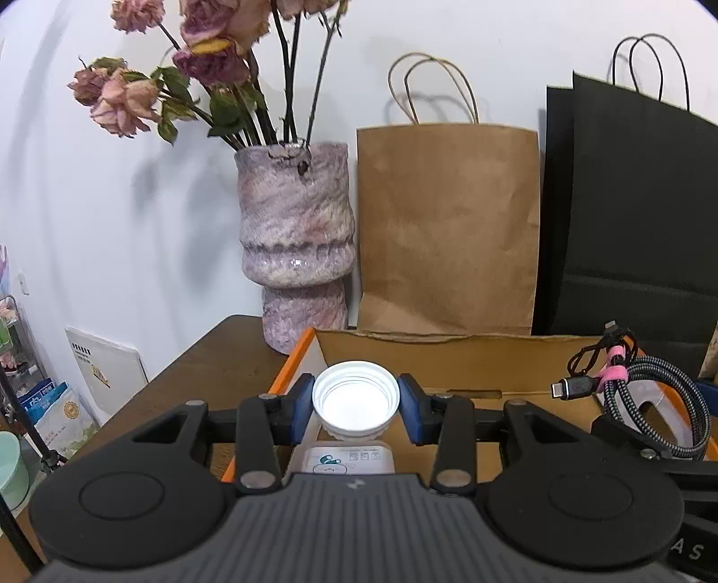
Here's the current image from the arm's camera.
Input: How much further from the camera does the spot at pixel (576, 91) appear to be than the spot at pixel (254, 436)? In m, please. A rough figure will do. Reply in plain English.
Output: Close to 0.14 metres.
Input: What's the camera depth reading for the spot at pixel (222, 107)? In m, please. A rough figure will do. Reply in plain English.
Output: 0.29 metres from the camera.
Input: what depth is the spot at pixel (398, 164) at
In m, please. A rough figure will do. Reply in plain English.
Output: It's roughly 0.34 metres from the lens.
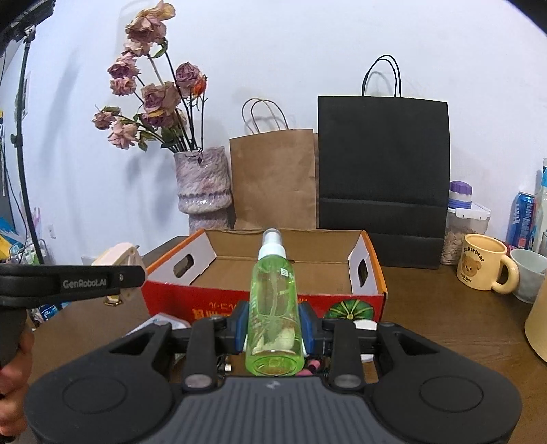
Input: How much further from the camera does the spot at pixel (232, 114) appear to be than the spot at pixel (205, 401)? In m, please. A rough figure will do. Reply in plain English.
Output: Close to 0.52 metres.
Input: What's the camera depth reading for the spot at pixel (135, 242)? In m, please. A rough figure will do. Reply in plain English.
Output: 0.85 metres from the camera.
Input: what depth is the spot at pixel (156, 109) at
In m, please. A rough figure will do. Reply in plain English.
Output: It's roughly 0.41 metres from the lens.
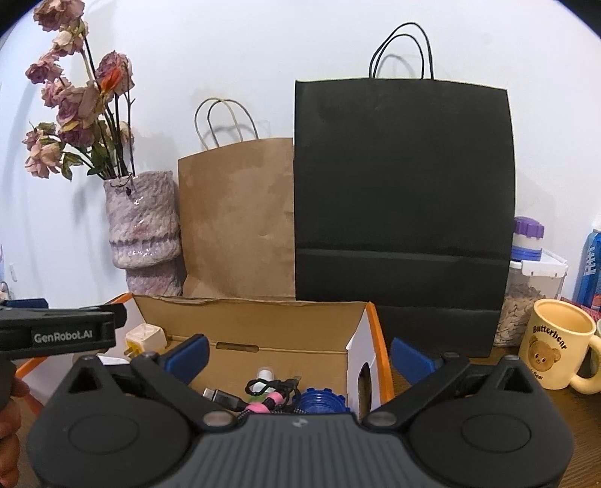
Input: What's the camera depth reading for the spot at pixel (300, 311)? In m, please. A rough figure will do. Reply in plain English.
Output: 0.32 metres from the camera.
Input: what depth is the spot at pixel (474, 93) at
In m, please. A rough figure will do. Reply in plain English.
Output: It's roughly 0.21 metres from the lens.
